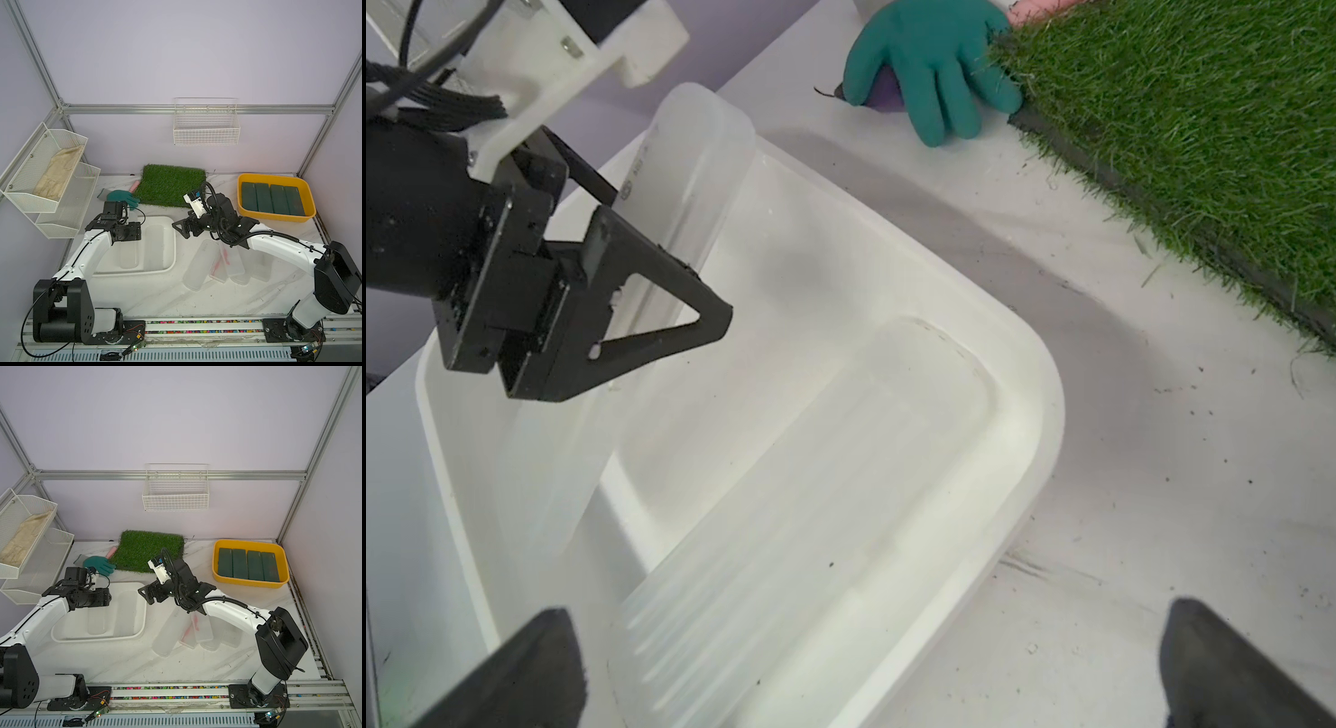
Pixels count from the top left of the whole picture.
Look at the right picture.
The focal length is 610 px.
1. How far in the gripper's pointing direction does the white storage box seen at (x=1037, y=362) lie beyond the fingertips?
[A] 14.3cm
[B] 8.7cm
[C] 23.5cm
A
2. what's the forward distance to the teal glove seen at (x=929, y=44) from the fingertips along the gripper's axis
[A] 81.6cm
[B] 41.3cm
B
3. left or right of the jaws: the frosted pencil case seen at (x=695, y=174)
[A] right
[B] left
B
